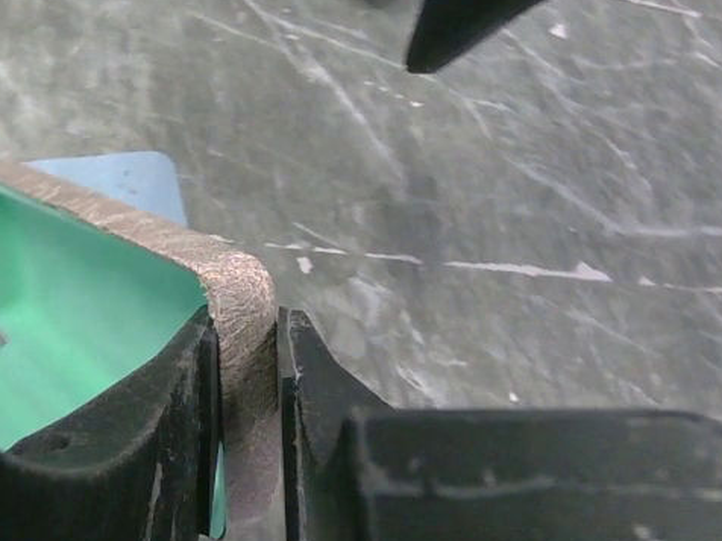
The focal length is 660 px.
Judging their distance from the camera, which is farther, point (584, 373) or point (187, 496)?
point (584, 373)

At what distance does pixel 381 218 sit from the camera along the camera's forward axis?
35.4 centimetres

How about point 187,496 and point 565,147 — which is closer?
point 187,496

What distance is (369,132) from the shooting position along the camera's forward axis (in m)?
0.373

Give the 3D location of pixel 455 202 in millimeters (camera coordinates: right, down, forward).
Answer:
(51, -38, 374)

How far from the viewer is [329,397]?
92 millimetres

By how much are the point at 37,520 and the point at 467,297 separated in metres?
0.321

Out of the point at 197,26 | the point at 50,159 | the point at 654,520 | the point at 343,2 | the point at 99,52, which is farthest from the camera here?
the point at 343,2

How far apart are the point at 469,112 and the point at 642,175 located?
11.7 cm

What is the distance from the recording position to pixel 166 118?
13.12 inches

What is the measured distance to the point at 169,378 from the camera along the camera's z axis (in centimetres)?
9.7

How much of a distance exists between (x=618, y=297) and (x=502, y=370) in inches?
3.54

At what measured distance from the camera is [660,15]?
499 millimetres

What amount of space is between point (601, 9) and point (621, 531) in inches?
20.20

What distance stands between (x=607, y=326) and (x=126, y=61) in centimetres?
29.7

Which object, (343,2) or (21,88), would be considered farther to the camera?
(343,2)

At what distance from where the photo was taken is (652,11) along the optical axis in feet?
1.634

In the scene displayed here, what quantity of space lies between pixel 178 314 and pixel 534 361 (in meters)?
0.241

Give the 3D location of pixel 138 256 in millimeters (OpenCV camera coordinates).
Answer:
(-53, -3, 151)

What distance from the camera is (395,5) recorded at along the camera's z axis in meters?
0.418

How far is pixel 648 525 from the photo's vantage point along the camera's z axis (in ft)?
0.108

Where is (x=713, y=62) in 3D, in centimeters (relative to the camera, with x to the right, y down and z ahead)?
(25.0, -14.9, 49.6)

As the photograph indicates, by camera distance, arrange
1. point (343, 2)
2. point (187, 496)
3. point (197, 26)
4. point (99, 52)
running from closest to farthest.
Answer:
point (187, 496)
point (99, 52)
point (197, 26)
point (343, 2)
